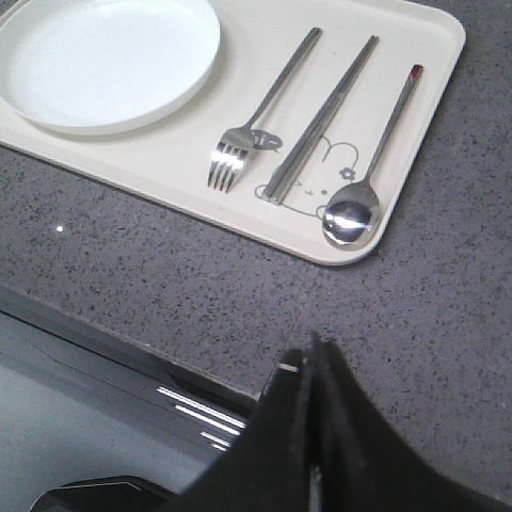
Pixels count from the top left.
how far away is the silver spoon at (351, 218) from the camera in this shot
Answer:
Approximately 0.354 metres
